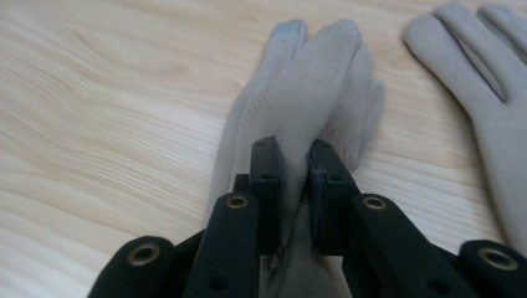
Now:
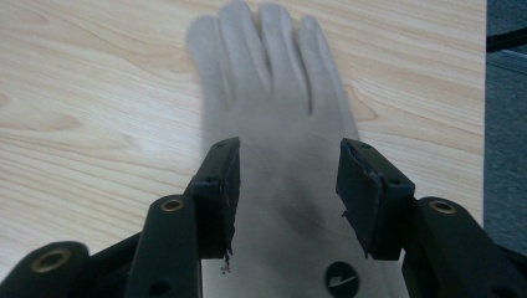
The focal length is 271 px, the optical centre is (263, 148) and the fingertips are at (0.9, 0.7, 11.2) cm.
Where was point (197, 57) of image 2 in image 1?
[430, 54]
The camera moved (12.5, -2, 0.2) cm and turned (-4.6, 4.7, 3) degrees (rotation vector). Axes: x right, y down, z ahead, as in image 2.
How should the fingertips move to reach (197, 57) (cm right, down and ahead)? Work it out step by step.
Match in image 1: (430, 54)
Lens distortion: small
Corrected for the turn = (430, 54) rotated by (4.6, -4.7, -3) degrees = (400, 26)
Shift in x = 400 - 197 = 203 px
Pixels from centre = 400 - 263 = 137 px
Depth = (focal length × move right - pixels from centre × move ahead) / shift = (271 × 12.5 - 137 × 0.2) / 203 = (3387.5 - 27.4) / 203 = 3360.1 / 203 = 16.6 cm
Right of the camera = (x - centre x) × depth / focal length = (197 - 263) × 16.6 / 271 = -4.0 cm
Down from the camera = (y - centre y) × depth / focal length = (57 - 148) × 16.6 / 271 = -5.6 cm
From the fingertips = (right, down, depth) - fingertips = (-4.0, -5.6, 16.6) - (0.9, 0.7, 11.2) = (-4.9, -6.3, 5.4) cm
Between the fingers? no
